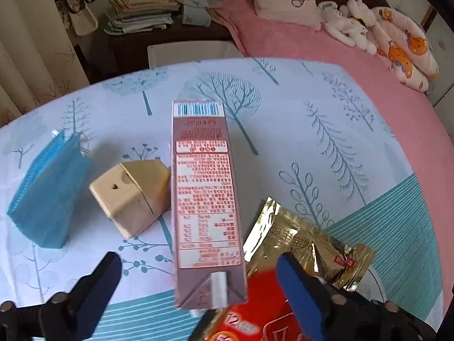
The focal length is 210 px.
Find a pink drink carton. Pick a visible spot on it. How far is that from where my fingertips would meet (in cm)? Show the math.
Where the fingertips would meet: at (196, 252), depth ≈ 13.1 cm
Pink drink carton: at (204, 188), depth ≈ 12.0 cm
Ahead = object depth - fingertip depth = 12.0 - 13.1 = -1.1 cm
Right of the fingertips ≈ 0.4 cm
Down from the fingertips ≈ -3.9 cm
Straight-line distance = sqrt(ahead^2 + right^2 + down^2) = sqrt((-1.1)^2 + 0.4^2 + (-3.9)^2) = 4.1 cm
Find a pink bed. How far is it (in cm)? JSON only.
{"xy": [300, 44], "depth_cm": 53.0}
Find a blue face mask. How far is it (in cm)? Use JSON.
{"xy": [50, 192], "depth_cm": 12.3}
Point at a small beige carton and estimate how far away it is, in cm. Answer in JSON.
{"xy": [132, 195], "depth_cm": 10.9}
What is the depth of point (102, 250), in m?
0.152
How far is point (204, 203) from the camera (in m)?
0.117
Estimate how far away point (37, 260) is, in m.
0.142
